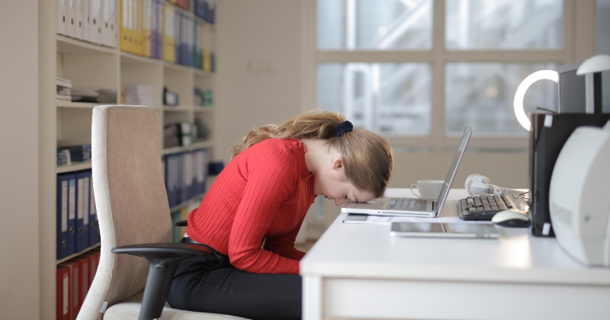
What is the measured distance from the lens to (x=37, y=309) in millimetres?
2129

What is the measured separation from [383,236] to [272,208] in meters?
0.27

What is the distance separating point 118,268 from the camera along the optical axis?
1299 millimetres

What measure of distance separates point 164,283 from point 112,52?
1.71m

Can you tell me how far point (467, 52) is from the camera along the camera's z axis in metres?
4.20

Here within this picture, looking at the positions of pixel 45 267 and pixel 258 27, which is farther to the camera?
pixel 258 27

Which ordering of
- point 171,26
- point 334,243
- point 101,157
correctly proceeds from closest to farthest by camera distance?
point 334,243 < point 101,157 < point 171,26

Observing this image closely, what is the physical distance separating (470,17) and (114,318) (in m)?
3.66

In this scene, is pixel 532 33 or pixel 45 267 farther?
pixel 532 33

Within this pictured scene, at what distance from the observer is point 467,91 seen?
4281mm

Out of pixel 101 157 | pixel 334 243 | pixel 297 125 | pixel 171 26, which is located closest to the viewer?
pixel 334 243

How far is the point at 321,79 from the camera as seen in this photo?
4414 millimetres

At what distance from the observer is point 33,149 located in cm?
208

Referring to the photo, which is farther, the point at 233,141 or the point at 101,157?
the point at 233,141

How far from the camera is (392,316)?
910 millimetres

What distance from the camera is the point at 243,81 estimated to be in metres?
4.28

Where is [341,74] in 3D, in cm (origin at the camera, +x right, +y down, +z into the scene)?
(28, -67, 440)

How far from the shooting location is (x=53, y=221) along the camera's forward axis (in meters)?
2.15

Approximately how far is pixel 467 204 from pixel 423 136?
9.37 ft

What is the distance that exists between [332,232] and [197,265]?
0.36 meters

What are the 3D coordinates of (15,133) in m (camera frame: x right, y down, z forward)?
(-1.05, -0.10, 2.04)

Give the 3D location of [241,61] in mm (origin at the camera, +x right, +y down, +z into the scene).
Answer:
(-480, -744, 4262)

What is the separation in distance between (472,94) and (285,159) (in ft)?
10.8
